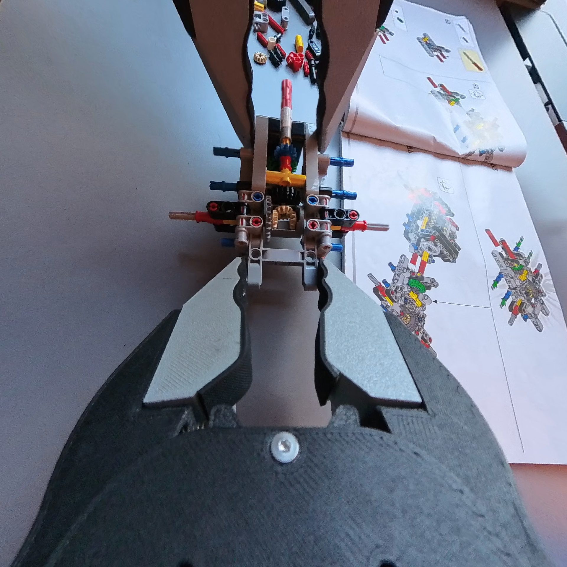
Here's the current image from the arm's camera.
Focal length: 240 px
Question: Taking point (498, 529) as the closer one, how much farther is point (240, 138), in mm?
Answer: 108

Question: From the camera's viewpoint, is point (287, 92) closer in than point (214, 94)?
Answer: yes

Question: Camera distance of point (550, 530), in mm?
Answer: 151

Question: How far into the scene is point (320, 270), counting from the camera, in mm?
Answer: 126

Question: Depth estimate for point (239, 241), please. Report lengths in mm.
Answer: 130

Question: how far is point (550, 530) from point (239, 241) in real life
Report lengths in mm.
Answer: 265

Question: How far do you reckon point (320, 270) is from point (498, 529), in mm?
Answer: 100

